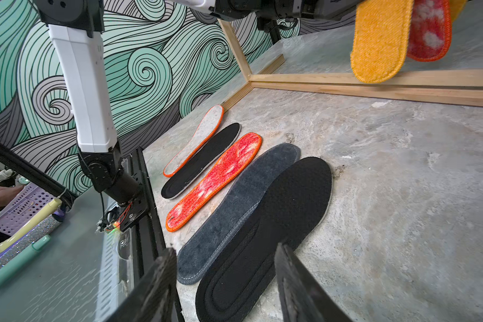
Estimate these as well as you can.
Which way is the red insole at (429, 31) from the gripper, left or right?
Right
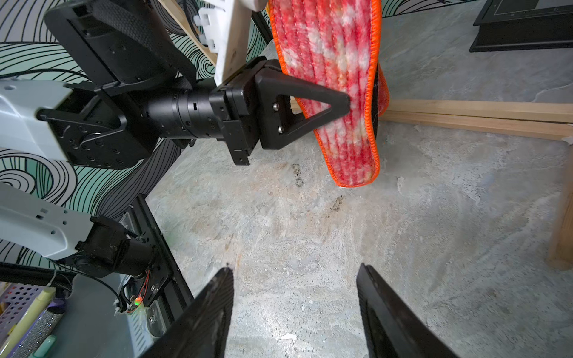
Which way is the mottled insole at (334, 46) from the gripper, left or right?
Right
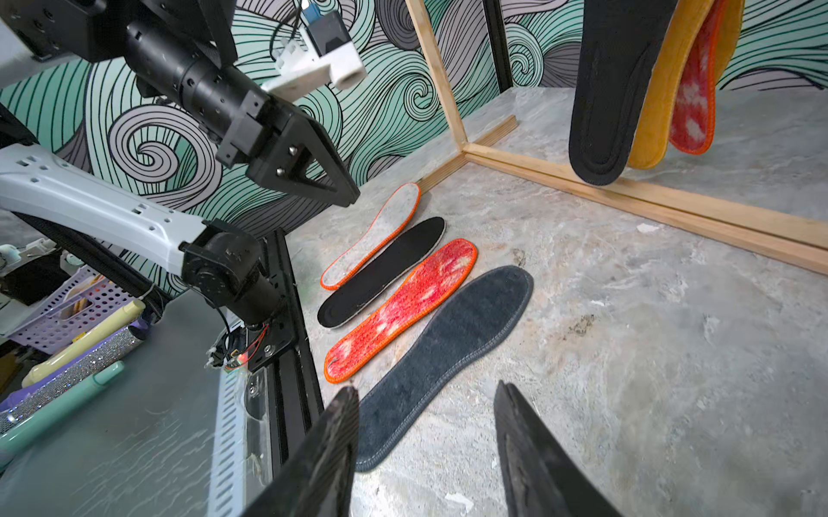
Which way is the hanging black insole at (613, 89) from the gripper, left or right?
Right
